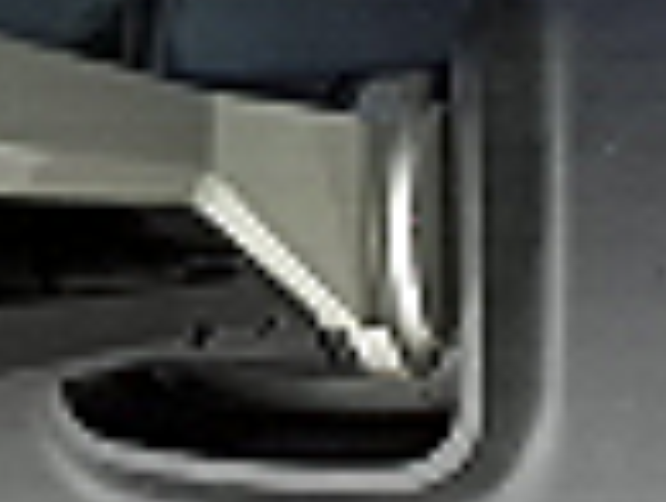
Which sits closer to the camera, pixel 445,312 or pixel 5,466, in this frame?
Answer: pixel 445,312
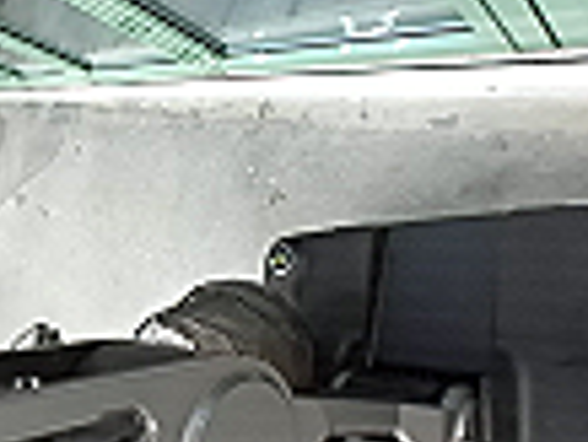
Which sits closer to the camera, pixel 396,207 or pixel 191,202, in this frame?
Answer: pixel 396,207
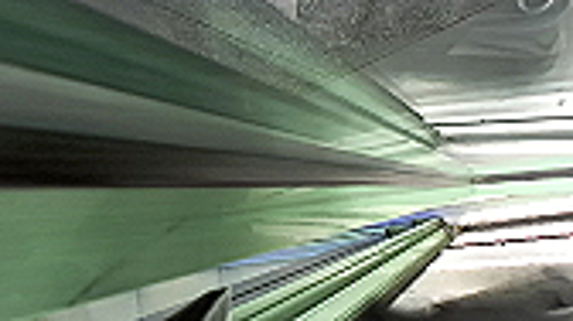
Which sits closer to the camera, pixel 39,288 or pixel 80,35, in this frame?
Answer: pixel 39,288
